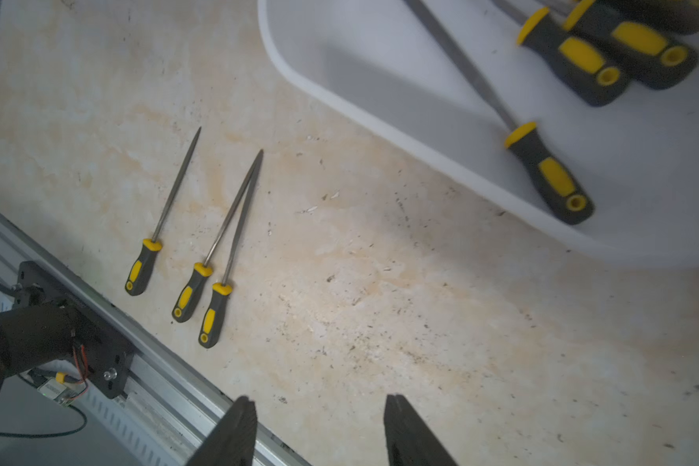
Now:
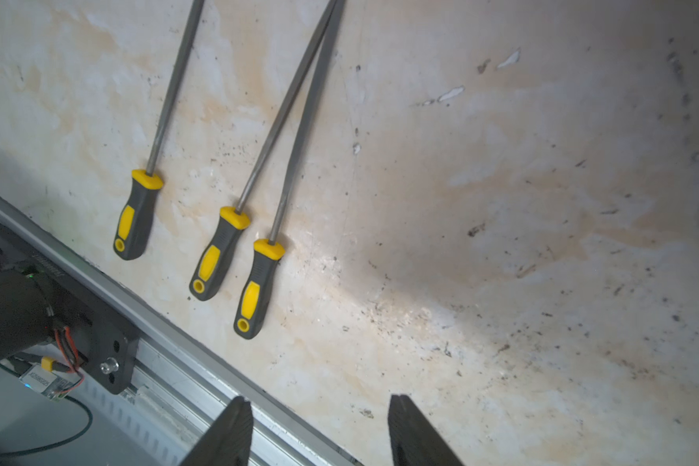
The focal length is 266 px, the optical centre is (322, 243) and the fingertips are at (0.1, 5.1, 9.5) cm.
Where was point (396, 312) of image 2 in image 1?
[295, 328]
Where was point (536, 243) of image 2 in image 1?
[359, 286]
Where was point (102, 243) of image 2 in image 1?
[116, 284]
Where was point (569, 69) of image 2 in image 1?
[360, 201]
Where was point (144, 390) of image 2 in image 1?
[133, 395]
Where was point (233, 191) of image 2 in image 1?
[203, 253]
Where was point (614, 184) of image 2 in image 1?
[387, 256]
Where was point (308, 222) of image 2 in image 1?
[246, 272]
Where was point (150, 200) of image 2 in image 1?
[152, 257]
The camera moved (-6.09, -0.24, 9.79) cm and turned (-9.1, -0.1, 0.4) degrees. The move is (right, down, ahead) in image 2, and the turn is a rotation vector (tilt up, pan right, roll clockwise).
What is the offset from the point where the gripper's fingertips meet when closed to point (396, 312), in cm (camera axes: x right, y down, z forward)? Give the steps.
Match in image 1: (295, 328)
Lens distortion: small
Without the rotation = (295, 328) rotated by (9.1, 0.1, -0.4) degrees = (297, 283)
Parallax in x = 297 - 396 = -99 px
Pixels from centre = 297 - 322 = -25 px
Depth = (focal length * move right - pixels from centre * move ahead) / parallax = (266 * (-6.09) - (-25) * 9.79) / (-99) = (-1619.94 - (-244.75)) / (-99) = -1375.19 / (-99) = 13.9 cm
Right of the camera ~ 3.9 cm
Down from the camera ~ 3.4 cm
From the fingertips = (right, down, depth) - fingertips = (3.9, 3.4, 13.9) - (0.1, 5.1, 9.5) = (3.8, -1.7, 4.4) cm
Between the fingers? no
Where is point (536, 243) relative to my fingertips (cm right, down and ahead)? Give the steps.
Match in image 1: (359, 286)
Lens distortion: small
Without the rotation = (359, 286) rotated by (9.1, 0.1, -0.4) degrees = (359, 243)
Parallax in x = 359 - 536 = -177 px
Pixels from centre = 359 - 322 = 37 px
Depth = (focal length * move right - pixels from centre * move ahead) / parallax = (266 * (-6.09) - 37 * 9.79) / (-177) = (-1619.94 - 362.23) / (-177) = -1982.17 / (-177) = 11.2 cm
Right of the camera = (x - centre x) * depth / focal length = (536 - 322) * 11.2 / 266 = 9.0 cm
Down from the camera = (y - centre y) * depth / focal length = (243 - 243) * 11.2 / 266 = 0.0 cm
From the fingertips = (right, down, depth) - fingertips = (9.0, 0.0, 11.2) - (0.1, 5.1, 9.5) = (8.9, -5.1, 1.7) cm
Between the fingers? no
